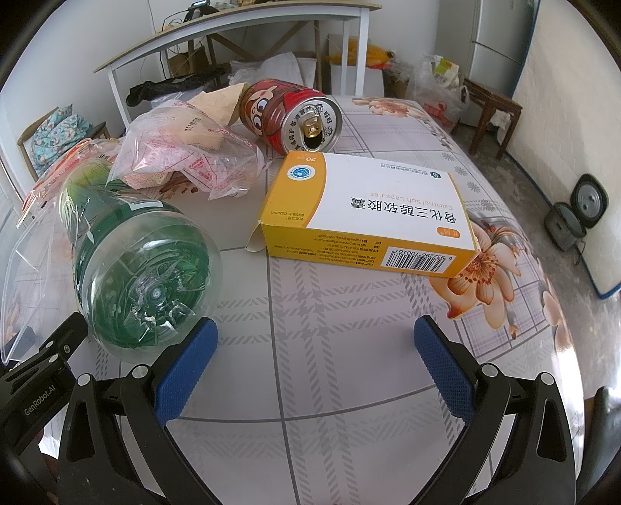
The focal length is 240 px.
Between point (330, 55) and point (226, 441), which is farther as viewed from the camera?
point (330, 55)

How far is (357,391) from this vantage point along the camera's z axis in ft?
0.312

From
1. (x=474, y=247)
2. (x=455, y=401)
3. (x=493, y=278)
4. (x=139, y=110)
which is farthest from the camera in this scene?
(x=139, y=110)

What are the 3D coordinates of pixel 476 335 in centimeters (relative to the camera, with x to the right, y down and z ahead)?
(9.3, 4.5, 10.7)

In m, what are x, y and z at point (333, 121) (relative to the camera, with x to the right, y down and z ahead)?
(0.016, -0.109, 0.168)

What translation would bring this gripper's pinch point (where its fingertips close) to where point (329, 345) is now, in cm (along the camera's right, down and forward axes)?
(0.7, 0.6, -2.1)

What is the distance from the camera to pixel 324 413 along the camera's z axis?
8.9 cm

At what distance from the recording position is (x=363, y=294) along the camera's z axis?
123mm

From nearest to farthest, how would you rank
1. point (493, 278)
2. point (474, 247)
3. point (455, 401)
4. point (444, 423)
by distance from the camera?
point (455, 401)
point (444, 423)
point (474, 247)
point (493, 278)

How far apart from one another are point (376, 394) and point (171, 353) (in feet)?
0.290

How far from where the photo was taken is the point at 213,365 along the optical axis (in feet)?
0.335

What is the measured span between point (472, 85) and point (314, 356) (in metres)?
2.199

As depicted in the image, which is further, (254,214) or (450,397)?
(254,214)

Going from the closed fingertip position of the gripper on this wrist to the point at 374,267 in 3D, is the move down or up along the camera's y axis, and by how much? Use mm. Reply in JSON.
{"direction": "up", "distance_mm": 31}

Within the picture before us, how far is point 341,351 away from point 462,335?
0.069 metres

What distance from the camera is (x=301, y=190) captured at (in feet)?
0.413

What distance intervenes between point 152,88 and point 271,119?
3.793 feet

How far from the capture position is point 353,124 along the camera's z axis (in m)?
0.242

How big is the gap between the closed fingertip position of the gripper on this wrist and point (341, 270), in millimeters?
33

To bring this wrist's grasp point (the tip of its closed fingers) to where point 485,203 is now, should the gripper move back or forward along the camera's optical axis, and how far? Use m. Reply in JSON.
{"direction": "forward", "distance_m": 0.037}

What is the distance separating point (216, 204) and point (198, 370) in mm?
127

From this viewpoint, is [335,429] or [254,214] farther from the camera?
[254,214]

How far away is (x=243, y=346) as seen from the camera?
0.355ft

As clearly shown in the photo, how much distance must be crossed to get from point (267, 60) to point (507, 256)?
65.44 inches

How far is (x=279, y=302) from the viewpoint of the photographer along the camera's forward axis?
0.122 metres

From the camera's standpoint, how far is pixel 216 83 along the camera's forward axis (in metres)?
0.982

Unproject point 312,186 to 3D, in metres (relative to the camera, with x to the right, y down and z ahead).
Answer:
(0.000, -0.039, 0.128)
